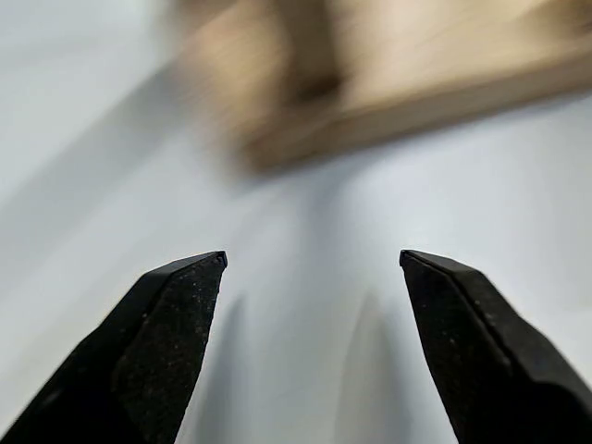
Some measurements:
Q1. Which one is deeper in the image, the spot at pixel [200, 421] or the spot at pixel [354, 182]? Reply in plain English.
A1. The spot at pixel [354, 182], I'd say.

Q2. I need to know which is nearer the camera, the spot at pixel [253, 309] or the spot at pixel [156, 349]. Reply in plain English.
A2. Closer: the spot at pixel [156, 349]

Q3. Give me the depth of the spot at pixel [245, 400]. Measure in cm. Reply in plain English.
A3. About 10.2 cm.

